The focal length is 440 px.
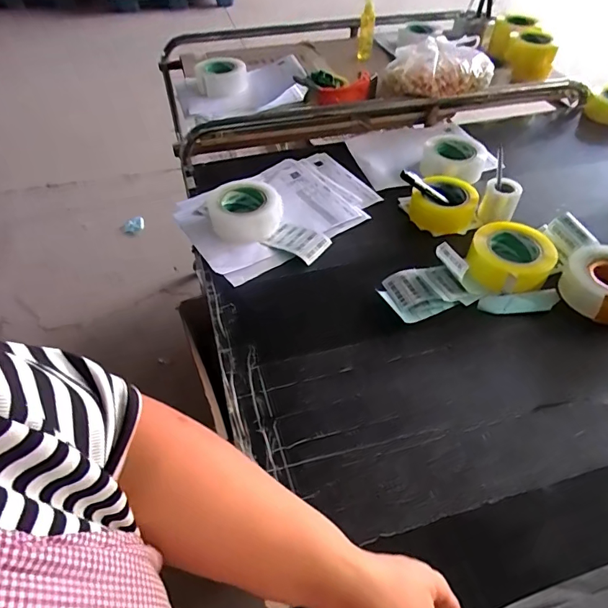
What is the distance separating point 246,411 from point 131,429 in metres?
0.248

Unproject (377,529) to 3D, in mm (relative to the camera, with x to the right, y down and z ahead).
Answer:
(78, 240, 472)

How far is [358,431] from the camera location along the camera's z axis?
539mm

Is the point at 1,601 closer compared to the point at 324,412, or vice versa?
the point at 1,601

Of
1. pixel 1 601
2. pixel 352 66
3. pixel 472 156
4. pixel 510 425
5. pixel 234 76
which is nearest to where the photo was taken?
pixel 1 601

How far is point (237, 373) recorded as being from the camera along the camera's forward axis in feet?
1.965

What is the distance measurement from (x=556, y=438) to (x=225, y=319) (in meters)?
0.460

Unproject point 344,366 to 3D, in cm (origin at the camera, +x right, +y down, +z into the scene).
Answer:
(5.4, 8.4, 59.9)

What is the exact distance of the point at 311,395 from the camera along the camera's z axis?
1.869ft

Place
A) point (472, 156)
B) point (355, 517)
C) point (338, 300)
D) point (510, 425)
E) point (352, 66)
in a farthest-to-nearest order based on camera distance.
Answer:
point (352, 66)
point (472, 156)
point (338, 300)
point (510, 425)
point (355, 517)

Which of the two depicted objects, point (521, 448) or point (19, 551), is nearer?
point (19, 551)

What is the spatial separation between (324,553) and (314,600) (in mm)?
39

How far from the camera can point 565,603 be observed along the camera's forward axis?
418mm

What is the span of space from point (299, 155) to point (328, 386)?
1.976 ft

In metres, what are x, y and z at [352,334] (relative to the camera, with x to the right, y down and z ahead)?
(0.069, 0.043, 0.630)

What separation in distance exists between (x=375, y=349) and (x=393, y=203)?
0.346 meters

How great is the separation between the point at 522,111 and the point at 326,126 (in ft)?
1.710

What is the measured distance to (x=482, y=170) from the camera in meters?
0.889

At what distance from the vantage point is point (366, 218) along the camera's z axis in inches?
32.09

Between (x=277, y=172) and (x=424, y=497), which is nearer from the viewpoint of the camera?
(x=424, y=497)

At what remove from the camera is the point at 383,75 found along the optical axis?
1.026 metres

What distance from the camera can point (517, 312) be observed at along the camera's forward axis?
664 mm

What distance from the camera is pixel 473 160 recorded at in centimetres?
89.1
